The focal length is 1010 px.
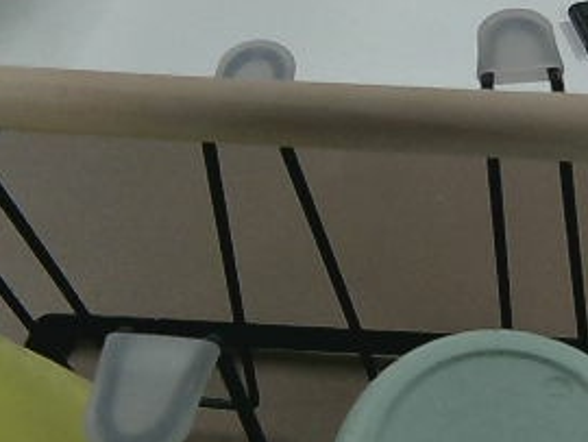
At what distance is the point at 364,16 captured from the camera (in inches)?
27.66

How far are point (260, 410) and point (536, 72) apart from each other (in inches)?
7.25

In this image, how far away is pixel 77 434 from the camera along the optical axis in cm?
23.8

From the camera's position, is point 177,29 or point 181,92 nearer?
point 181,92

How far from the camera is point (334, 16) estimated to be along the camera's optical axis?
27.84 inches

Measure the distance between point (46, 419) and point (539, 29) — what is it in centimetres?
14.3

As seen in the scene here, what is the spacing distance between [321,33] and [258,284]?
32.3 cm

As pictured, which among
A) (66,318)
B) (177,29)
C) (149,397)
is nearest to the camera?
(149,397)

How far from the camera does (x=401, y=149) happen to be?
0.204 meters

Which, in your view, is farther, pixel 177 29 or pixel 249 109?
pixel 177 29

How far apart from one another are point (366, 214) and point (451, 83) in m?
0.239

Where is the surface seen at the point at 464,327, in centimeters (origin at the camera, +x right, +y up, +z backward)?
(6.4, -4.0, -38.0)

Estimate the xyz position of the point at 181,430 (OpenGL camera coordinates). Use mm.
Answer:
(-19, -37, -188)

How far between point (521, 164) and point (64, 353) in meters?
0.199

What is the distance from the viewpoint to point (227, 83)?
0.697 ft

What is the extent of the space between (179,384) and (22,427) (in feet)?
0.172

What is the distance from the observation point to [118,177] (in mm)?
466

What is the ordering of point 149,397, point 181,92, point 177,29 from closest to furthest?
point 149,397 → point 181,92 → point 177,29

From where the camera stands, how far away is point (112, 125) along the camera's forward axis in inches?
8.54

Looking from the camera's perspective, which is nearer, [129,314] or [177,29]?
[129,314]

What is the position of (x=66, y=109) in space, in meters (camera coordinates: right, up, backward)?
(-0.047, 0.023, -0.218)

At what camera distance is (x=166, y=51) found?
2.310 ft

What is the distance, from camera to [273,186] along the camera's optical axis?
1.469 feet
